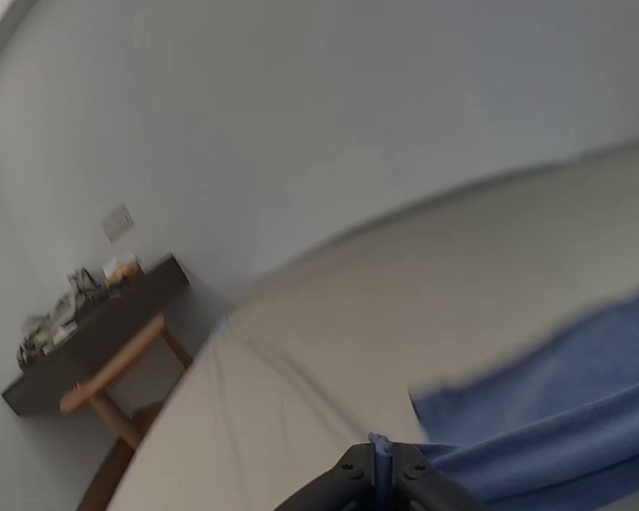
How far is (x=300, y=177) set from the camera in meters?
1.143

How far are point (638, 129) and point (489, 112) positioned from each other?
2.022 ft

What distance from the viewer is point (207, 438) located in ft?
1.593

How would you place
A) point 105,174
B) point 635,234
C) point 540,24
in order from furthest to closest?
1. point 105,174
2. point 540,24
3. point 635,234

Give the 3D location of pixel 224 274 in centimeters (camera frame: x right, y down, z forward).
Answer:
(-37.9, 6.6, 132.9)

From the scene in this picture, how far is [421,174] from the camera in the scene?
3.495 feet

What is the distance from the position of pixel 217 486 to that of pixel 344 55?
1136mm

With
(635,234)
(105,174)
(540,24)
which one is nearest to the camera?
(635,234)

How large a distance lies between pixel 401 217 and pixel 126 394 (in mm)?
1811

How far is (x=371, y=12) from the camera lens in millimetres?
913

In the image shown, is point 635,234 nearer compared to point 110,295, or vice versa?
point 635,234

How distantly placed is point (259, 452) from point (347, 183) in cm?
89.7

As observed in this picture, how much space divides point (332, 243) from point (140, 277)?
716 millimetres

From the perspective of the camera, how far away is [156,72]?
1.091m

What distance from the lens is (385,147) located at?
3.469ft

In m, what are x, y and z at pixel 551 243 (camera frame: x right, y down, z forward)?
(0.405, -0.033, 0.506)

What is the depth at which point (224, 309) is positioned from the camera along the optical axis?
1393 mm

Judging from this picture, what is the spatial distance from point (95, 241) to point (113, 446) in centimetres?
111.7

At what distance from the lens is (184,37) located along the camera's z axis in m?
1.033

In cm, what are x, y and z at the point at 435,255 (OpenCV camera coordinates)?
(24.5, -0.3, 69.3)

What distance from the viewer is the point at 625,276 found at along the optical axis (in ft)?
1.088

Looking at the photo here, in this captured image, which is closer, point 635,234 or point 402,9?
point 635,234
